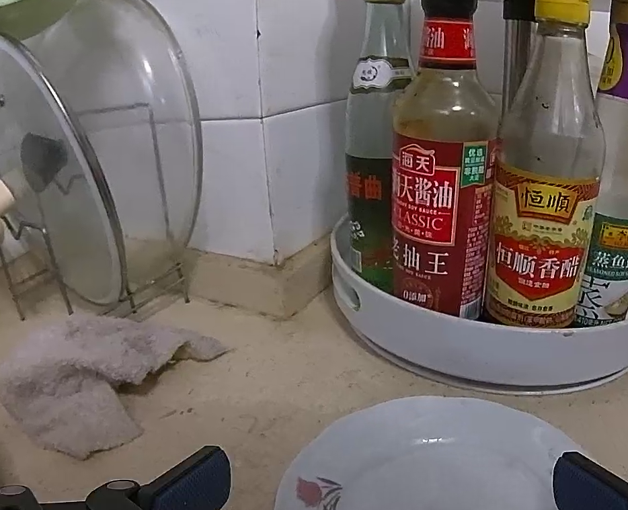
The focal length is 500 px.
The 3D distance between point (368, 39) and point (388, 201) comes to 118 mm.
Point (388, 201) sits 351 mm from the camera.
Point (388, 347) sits 350 mm from the camera.
